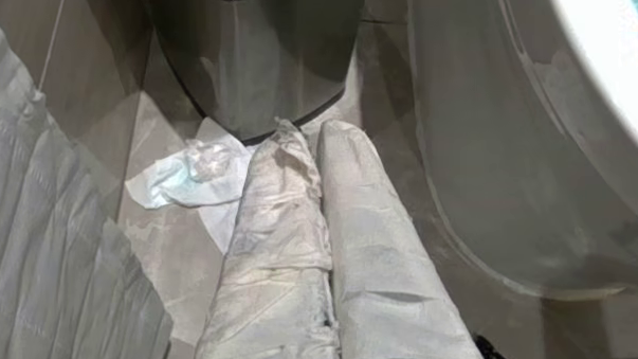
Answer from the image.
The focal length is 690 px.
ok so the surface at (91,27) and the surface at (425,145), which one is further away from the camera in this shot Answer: the surface at (425,145)
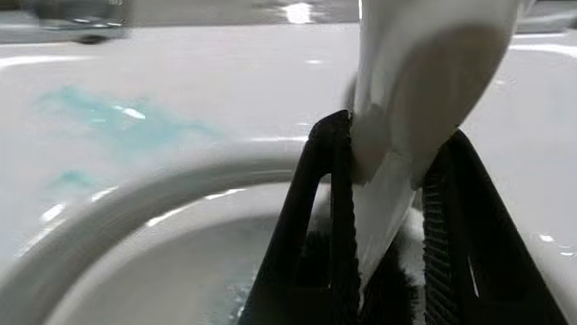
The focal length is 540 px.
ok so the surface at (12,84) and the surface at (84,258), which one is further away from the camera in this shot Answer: the surface at (84,258)
